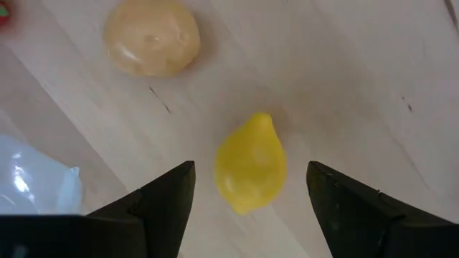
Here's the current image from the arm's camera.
For a two-finger grasp, how wide is the yellow lemon?
(a) 42 mm
(b) 24 mm
a

how far away is the yellow lemon from the camera in this shot
(a) 123 mm
(b) 264 mm
a

How much distance separates the camera from the beige potato?
(a) 66 mm
(b) 115 mm
b

